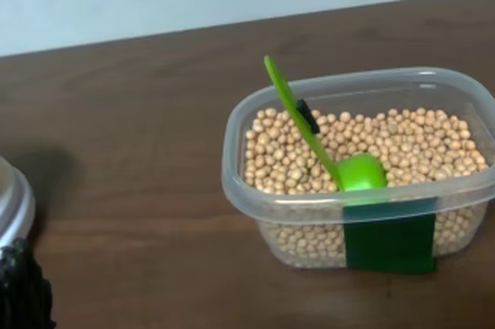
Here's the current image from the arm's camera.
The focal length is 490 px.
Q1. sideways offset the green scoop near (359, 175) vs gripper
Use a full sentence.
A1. Lining my fingers up with the green scoop near (359, 175) takes a sideways move of 0.046 m right.

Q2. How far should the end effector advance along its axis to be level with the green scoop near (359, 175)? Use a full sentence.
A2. Along the gripper's pointing direction, the green scoop near (359, 175) lies ahead of the fingertips by 0.160 m.

